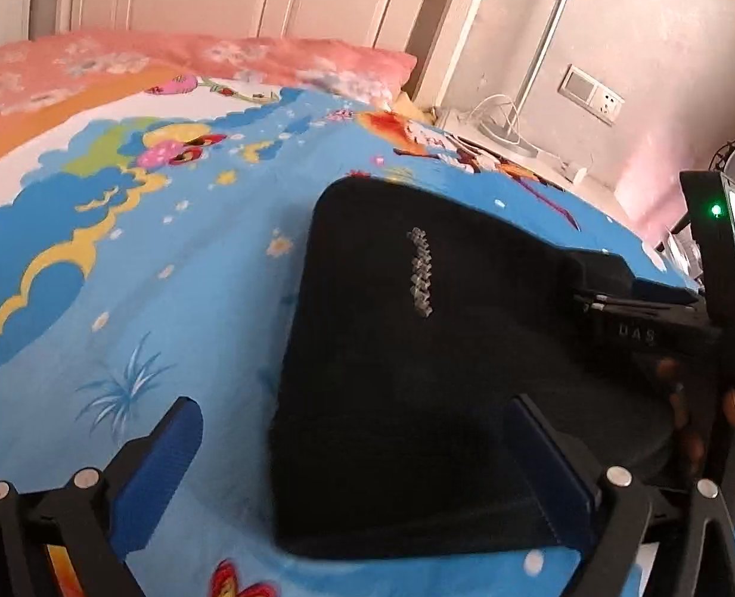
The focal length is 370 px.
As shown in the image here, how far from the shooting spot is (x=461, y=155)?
456mm

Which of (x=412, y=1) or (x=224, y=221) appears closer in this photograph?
(x=224, y=221)

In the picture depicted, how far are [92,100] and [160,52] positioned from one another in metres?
0.332

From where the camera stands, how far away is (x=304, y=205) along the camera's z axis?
27.3 centimetres

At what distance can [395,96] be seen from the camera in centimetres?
59.7

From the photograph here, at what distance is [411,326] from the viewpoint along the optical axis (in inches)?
6.53

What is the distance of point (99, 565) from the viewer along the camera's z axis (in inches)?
1.41

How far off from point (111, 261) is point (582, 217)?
547 millimetres

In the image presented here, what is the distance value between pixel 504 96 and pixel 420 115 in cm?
24.5

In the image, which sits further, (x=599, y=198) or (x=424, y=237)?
(x=599, y=198)

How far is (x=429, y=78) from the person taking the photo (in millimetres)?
731

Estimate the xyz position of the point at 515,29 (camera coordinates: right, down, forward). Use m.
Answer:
(0.357, -0.635, 0.645)

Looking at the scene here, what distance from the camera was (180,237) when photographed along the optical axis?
217 millimetres

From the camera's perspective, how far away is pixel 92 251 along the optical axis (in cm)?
18.9

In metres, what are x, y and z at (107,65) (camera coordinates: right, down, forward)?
(-0.511, -0.465, 0.478)

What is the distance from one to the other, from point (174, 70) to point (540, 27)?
79.8 cm

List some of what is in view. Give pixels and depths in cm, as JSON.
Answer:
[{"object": "blue cartoon bedsheet", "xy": [117, 323], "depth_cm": 15.9}, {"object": "black pants", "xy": [444, 358], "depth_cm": 15.7}]

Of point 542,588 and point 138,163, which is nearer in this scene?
point 542,588
